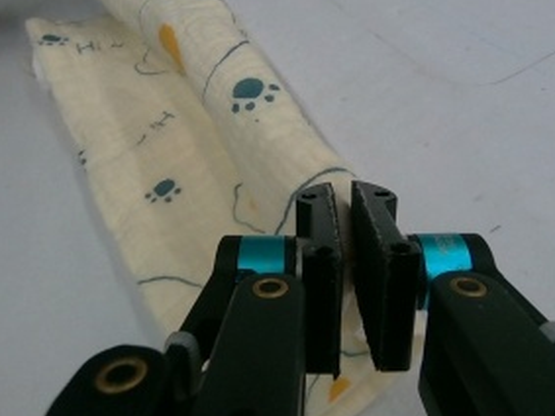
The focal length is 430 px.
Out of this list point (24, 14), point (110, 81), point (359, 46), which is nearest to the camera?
point (359, 46)

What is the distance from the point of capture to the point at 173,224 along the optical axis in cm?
19.3

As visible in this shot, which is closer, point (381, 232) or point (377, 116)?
point (381, 232)

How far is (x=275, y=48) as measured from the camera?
0.250 meters

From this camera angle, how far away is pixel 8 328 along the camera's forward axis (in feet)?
0.614

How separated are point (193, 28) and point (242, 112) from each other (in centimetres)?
6.3

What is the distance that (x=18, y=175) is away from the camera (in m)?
0.241

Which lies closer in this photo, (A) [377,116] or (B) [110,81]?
(A) [377,116]

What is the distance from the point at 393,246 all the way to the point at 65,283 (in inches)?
6.46

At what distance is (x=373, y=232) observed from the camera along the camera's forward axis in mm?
86

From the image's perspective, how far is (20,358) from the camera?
178 mm

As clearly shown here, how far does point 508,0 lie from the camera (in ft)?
0.740

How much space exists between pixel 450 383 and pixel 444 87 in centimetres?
17.1

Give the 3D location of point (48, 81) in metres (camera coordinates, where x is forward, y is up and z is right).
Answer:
(0.260, 0.076, -0.137)

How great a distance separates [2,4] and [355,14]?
1.023 feet

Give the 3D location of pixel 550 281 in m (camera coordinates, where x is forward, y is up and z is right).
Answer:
(0.142, -0.025, 0.094)

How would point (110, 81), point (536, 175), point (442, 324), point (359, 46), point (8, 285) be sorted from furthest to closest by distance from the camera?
1. point (110, 81)
2. point (359, 46)
3. point (8, 285)
4. point (536, 175)
5. point (442, 324)

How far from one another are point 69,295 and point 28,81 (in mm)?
179

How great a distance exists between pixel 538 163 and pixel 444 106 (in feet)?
0.161

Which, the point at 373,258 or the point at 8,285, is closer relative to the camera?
the point at 373,258

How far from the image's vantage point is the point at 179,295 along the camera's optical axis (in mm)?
173

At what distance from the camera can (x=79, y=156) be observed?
0.232 metres

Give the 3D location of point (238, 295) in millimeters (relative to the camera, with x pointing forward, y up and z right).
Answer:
(68, -14, -6)
